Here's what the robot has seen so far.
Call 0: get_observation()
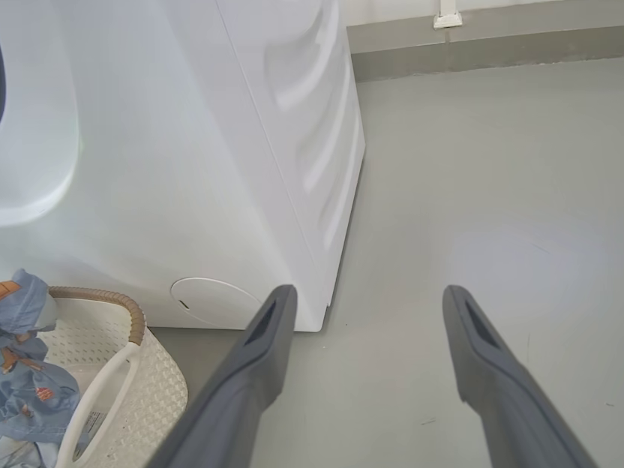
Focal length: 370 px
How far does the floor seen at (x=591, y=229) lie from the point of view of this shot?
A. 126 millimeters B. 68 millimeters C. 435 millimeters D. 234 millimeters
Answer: C
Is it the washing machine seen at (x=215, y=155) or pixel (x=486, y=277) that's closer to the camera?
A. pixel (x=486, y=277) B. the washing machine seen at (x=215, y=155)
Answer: B
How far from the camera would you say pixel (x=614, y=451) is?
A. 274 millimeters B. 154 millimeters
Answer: A
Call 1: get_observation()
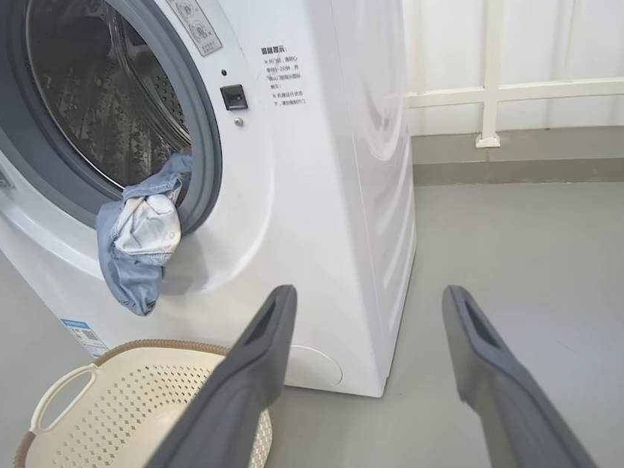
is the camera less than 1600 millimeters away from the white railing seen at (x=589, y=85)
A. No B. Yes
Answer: B
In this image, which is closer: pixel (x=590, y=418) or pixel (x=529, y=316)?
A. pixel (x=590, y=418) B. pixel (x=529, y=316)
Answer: A
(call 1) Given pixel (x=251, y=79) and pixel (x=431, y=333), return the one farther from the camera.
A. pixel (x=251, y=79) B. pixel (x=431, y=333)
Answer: B
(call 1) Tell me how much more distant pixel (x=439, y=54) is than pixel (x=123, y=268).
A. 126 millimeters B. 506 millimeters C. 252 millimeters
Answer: B
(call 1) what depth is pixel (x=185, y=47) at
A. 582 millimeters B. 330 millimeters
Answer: B
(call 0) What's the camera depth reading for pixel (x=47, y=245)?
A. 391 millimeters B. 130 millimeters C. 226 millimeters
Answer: A
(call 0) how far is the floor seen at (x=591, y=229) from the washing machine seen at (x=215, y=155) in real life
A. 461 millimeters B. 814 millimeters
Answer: A
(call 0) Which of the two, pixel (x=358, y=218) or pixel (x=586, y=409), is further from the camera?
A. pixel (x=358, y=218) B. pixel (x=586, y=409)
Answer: A
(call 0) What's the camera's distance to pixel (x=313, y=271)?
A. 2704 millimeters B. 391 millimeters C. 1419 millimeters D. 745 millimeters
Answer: B
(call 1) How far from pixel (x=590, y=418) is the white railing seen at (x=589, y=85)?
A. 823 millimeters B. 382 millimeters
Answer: A
